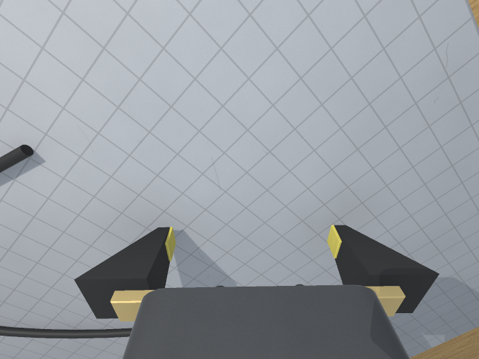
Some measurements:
1. What's the left-right separation from the fingertips to point (319, 133), in millimeters?
Right: 36 millimetres
2. Tell me how far into the scene point (18, 127) sits, measured from the camera. (in millimeters)
119 millimetres
3. For alignment with point (18, 127), would you move the gripper left or right?
Left
4. I need the distance from the fingertips to point (358, 129). (in millimeters)
85 millimetres
5. How far past the fingertips, in the pointing direction, is point (319, 133), in millimeters?
13 millimetres
